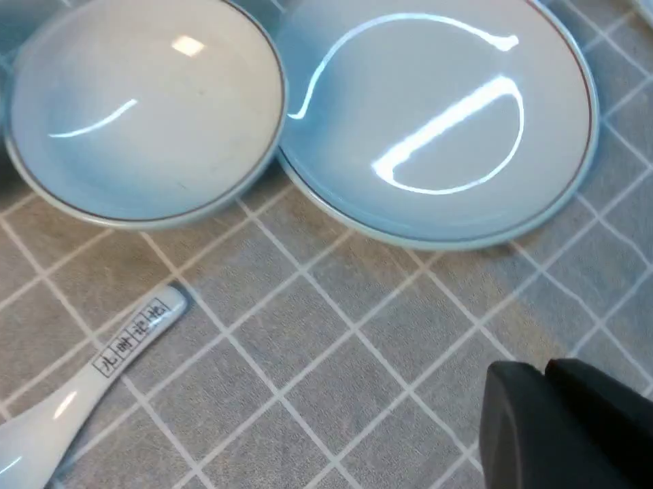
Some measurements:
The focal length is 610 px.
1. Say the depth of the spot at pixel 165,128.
0.32 m.
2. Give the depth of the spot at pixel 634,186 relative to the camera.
0.35 m.
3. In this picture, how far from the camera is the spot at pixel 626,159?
0.35 m.
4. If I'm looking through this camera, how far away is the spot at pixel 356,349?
0.29 m.
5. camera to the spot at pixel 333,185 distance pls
0.30 m.
